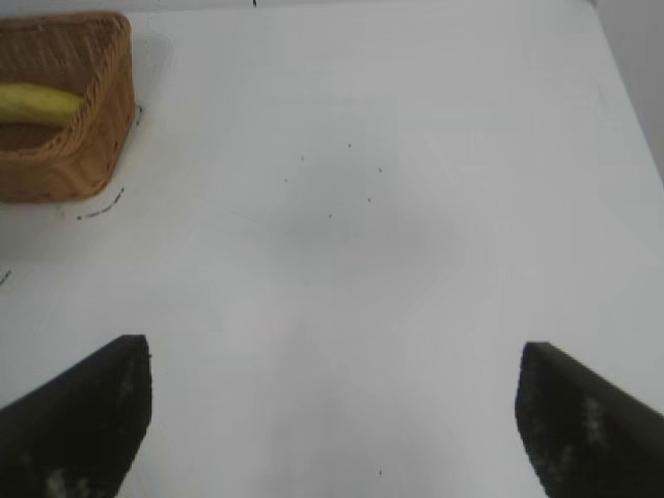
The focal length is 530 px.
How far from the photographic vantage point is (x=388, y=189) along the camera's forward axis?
1.537ft

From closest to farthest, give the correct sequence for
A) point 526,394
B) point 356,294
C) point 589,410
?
point 589,410 < point 526,394 < point 356,294

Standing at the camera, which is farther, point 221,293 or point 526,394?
point 221,293

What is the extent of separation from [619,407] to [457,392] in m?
0.28

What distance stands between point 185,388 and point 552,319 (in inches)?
10.40

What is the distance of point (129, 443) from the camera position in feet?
0.36

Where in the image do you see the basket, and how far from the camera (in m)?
(72,156), 0.417 m

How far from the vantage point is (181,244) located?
0.45 metres

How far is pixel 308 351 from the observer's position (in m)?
0.38

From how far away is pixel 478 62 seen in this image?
1.857 feet

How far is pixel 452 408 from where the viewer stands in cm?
35.0

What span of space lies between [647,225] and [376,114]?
25.7 cm

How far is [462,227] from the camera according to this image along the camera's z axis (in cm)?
43.9

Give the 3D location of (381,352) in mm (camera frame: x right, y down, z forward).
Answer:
(33, 81, 377)

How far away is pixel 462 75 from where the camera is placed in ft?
1.82

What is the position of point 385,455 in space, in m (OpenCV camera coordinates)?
(0.031, 0.137, 0.335)

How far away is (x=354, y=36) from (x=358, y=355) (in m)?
0.39

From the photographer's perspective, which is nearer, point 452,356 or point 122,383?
point 122,383
